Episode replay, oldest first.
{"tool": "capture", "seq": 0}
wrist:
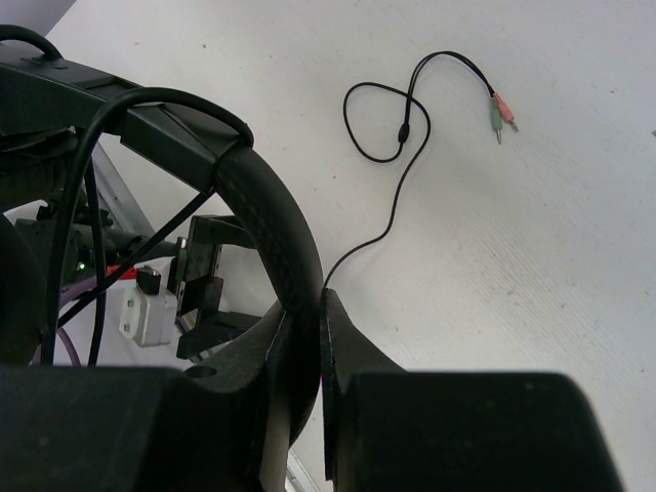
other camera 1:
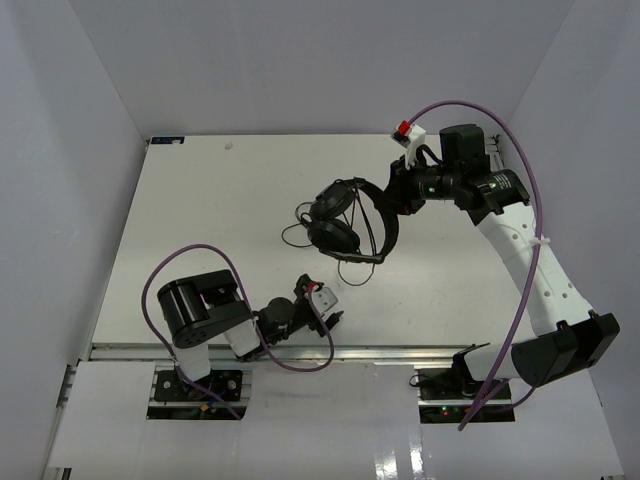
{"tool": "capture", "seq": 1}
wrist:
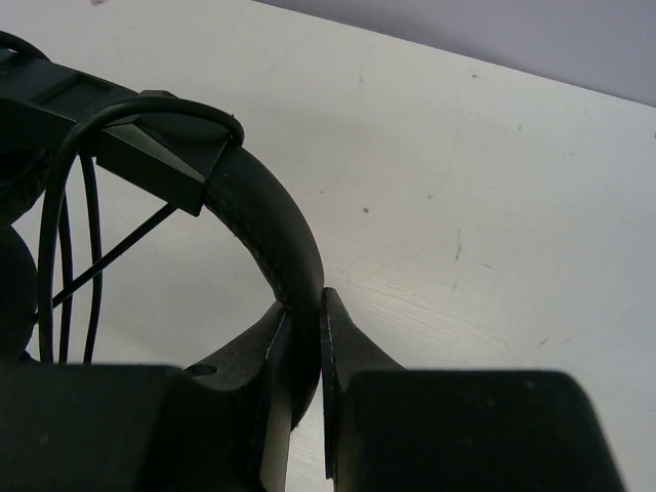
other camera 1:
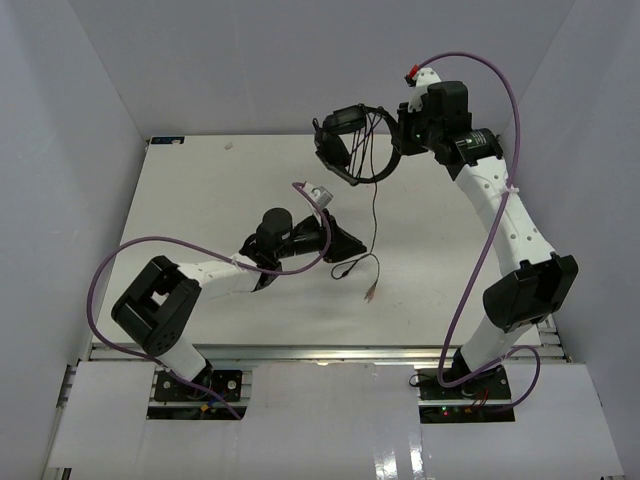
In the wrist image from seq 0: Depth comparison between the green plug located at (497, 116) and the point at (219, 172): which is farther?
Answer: The green plug located at (497, 116).
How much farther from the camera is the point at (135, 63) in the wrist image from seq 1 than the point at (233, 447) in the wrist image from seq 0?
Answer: 46.8 centimeters.
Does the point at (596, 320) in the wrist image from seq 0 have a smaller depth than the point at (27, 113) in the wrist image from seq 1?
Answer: No.
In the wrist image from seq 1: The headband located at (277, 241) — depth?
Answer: 10.1 centimeters.
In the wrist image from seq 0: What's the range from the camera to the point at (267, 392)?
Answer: 7.0 centimeters.
